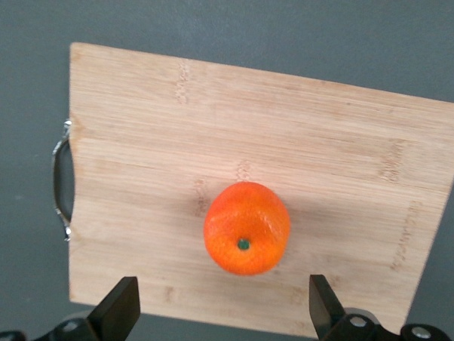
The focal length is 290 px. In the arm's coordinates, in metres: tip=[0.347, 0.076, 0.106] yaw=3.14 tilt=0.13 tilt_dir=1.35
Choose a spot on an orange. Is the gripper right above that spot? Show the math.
Orange: pixel (246, 222)
Where the gripper would land: (230, 258)
Error right in the picture ≈ 0.012 m
Error up in the picture ≈ 0.026 m
Picture right, in the arm's axes = (cos(yaw), sin(yaw)) = (cos(3.14), sin(3.14)) = (-1.000, 0.002)
Picture up, in the arm's axes = (-sin(yaw), cos(yaw)) = (-0.002, -1.000)
Move = error right * picture right + error up * picture up = 0.012 * (-1.000, 0.002) + 0.026 * (-0.002, -1.000) = (-0.012, -0.026) m
Target = tip + move = (0.347, 0.076) + (-0.012, -0.026) = (0.335, 0.050) m
Length of the move = sqrt((-0.012)^2 + (-0.026)^2) = 0.029 m
Lined up (within 0.02 m)? 0.029 >= 0.02, so no
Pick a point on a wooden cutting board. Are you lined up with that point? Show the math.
Wooden cutting board: pixel (360, 161)
Where the gripper would land: (230, 258)
Error right in the picture ≈ 0.108 m
Error up in the picture ≈ 0.059 m
Picture right, in the arm's axes = (cos(yaw), sin(yaw)) = (cos(3.14), sin(3.14)) = (-1.000, 0.002)
Picture up, in the arm's axes = (-sin(yaw), cos(yaw)) = (-0.002, -1.000)
Move = error right * picture right + error up * picture up = 0.108 * (-1.000, 0.002) + 0.059 * (-0.002, -1.000) = (-0.108, -0.059) m
Target = tip + move = (0.347, 0.076) + (-0.108, -0.059) = (0.239, 0.017) m
Length of the move = sqrt((-0.108)^2 + (-0.059)^2) = 0.123 m
Lined up (within 0.02 m)? 0.123 >= 0.02, so no
